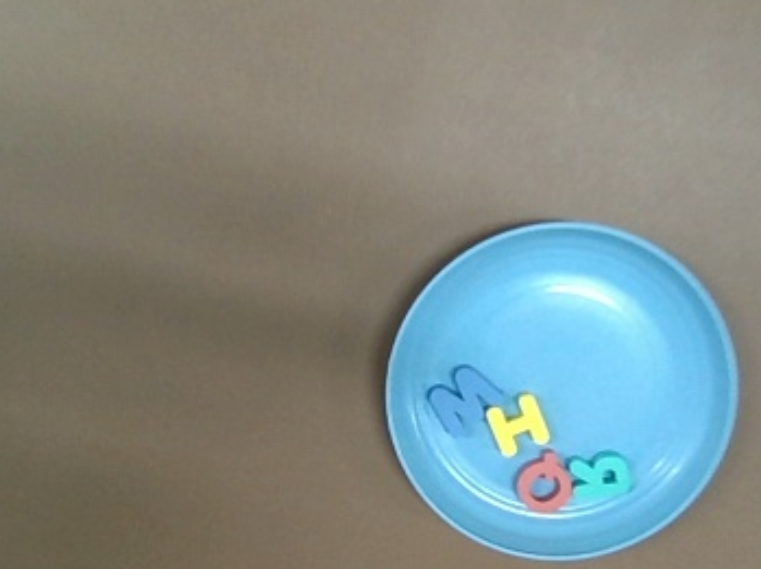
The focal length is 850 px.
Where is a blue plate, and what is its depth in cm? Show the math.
Pixel: (565, 365)
Edges: (387, 391), (735, 391)
Size in the image = 735 - 387 = 348 px
Real size ≈ 19.5 cm
Distance from the camera = focal length × real size / size in the image = 850 × 19.5 / 348 = 47.6 cm
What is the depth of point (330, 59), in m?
0.456
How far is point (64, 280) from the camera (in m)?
0.477
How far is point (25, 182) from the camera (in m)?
0.466
